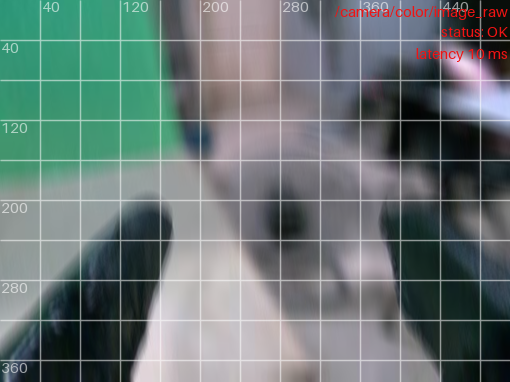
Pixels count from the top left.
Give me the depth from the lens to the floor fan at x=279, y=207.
about 92.0 centimeters
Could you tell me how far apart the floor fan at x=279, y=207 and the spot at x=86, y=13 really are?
about 67.2 centimeters
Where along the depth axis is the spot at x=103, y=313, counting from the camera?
about 6.1 centimeters
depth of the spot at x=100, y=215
about 35.6 centimeters
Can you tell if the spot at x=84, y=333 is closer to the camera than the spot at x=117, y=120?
yes
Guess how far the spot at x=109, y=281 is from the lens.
about 6.4 centimeters
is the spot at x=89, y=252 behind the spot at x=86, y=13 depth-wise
no
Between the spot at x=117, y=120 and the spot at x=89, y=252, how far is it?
about 38.3 centimeters
